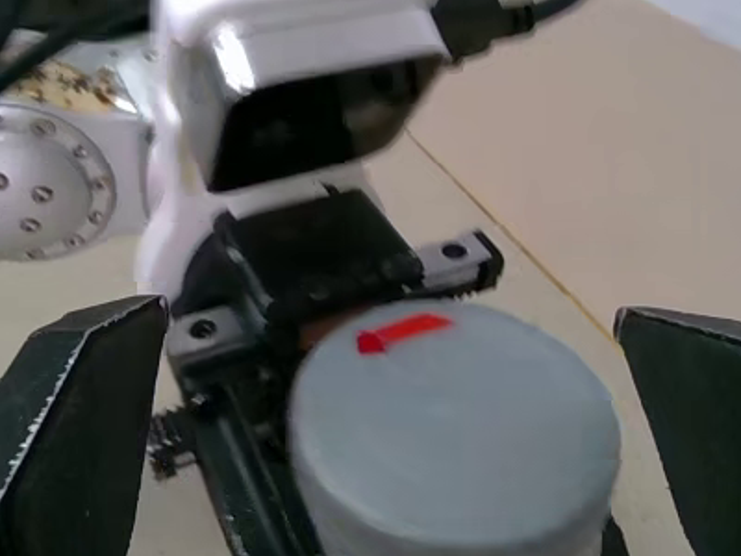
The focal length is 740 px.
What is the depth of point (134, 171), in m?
0.221
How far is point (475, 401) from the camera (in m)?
0.105
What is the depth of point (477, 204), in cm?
49.0
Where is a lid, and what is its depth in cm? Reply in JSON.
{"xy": [452, 419], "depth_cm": 10.3}
